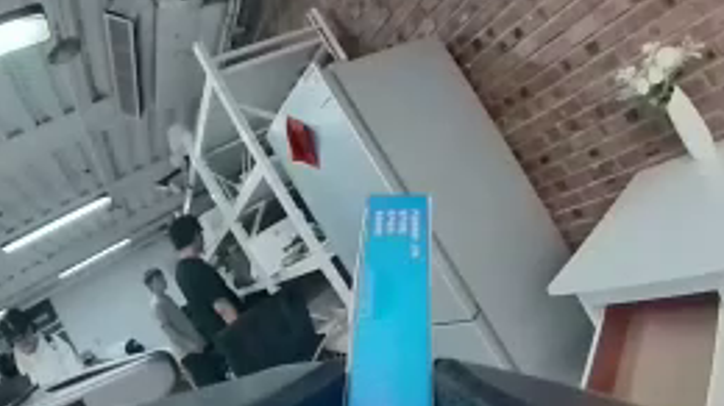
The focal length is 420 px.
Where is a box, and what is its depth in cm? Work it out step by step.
Pixel: (396, 346)
Edge pixels: (349, 354), (433, 354)
Span in the image = 433 - 349 = 84 px
Real span ≈ 2.2 cm
Distance from the camera = focal length × real span / span in the image = 420 × 2.2 / 84 = 11.0 cm
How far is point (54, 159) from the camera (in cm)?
343.2
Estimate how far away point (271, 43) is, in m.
1.836
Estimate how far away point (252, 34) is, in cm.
272.5
